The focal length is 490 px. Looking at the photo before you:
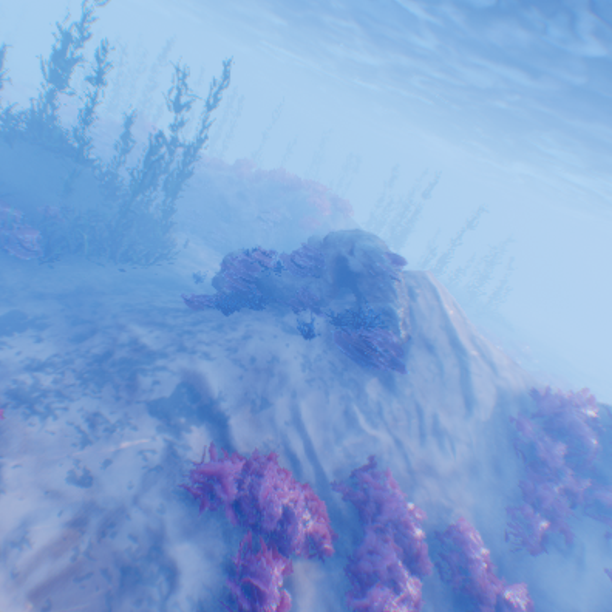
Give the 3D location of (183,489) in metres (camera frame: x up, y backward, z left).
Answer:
(-3.00, -8.13, 2.05)

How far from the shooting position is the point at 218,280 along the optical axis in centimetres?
1545

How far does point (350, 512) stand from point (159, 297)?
27.5 ft

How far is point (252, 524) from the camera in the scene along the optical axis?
7993mm

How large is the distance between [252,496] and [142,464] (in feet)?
6.30

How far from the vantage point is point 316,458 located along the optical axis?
9.96 metres

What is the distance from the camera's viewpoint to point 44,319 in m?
12.1

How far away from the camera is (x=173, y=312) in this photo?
41.6ft

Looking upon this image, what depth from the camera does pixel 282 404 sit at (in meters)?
10.3

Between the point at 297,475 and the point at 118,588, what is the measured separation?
3675 millimetres

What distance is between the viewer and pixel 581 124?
81.2ft

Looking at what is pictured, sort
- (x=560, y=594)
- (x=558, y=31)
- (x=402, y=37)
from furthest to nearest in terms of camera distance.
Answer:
(x=402, y=37) → (x=558, y=31) → (x=560, y=594)

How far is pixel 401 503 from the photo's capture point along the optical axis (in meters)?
9.43

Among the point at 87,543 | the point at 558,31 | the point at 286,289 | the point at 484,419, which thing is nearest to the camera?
the point at 87,543

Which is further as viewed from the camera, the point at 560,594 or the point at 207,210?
the point at 207,210

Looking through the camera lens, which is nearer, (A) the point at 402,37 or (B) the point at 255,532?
(B) the point at 255,532

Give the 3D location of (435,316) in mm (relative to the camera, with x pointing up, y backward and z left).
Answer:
(-252, -13619, -3403)

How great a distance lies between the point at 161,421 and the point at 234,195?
18340 mm

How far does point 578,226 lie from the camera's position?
76.0m

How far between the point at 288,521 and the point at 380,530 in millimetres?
2045

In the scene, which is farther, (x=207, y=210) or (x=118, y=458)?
(x=207, y=210)

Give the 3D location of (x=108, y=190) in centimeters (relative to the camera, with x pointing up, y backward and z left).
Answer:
(437, -1807, 753)

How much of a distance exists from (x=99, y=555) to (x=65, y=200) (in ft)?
42.8
